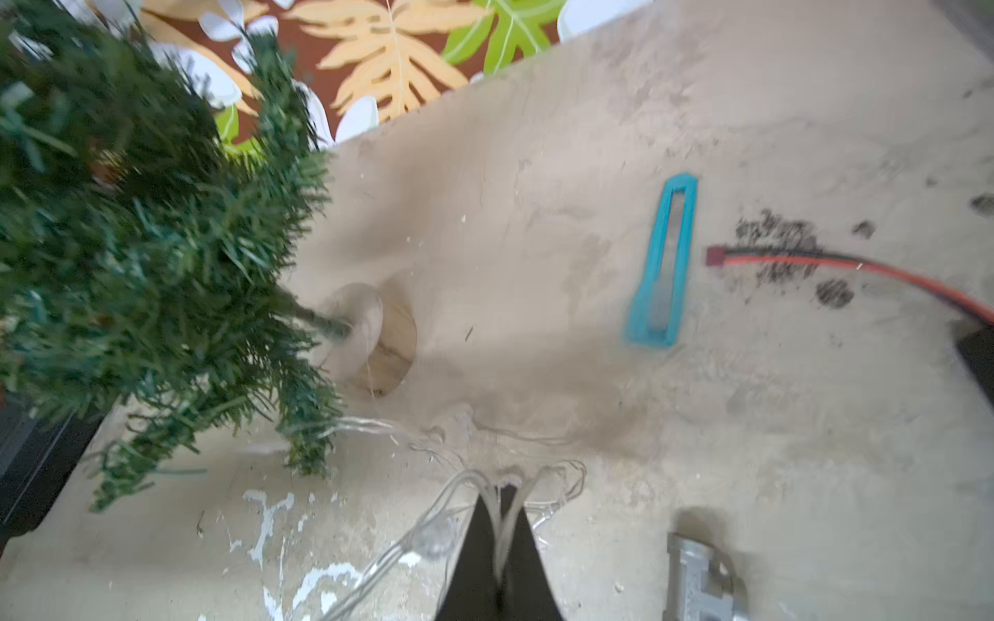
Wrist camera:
Does the TCP fall short of the teal box cutter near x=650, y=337 after 15 inches along its heading?
No.

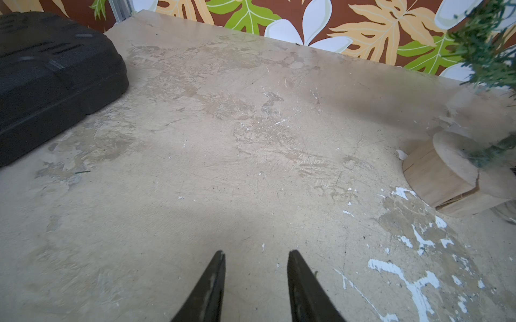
Does the TCP fall short of the black case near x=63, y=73 after 3 inches along its heading?
Yes.

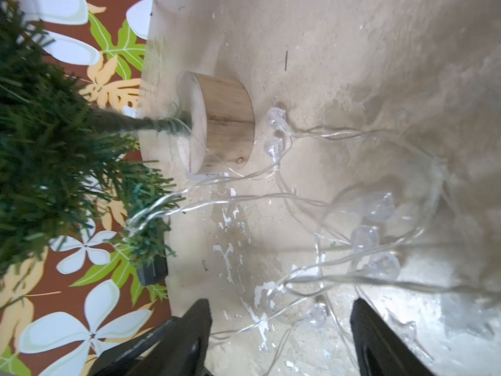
Does the TCP fall short of the bulb near x=364, y=236 after 5 inches along its heading?
No.

